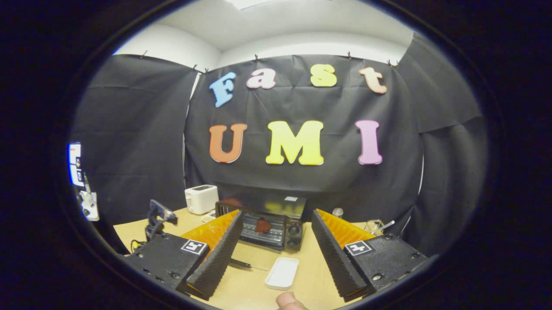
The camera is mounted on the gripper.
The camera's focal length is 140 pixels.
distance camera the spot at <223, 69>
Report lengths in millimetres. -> 900 mm
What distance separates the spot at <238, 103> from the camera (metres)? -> 0.887 m
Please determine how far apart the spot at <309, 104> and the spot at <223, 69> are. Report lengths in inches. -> 31.3 in
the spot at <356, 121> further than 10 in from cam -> Yes
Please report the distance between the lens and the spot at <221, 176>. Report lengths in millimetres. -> 903 mm
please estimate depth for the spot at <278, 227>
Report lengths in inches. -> 22.1 in
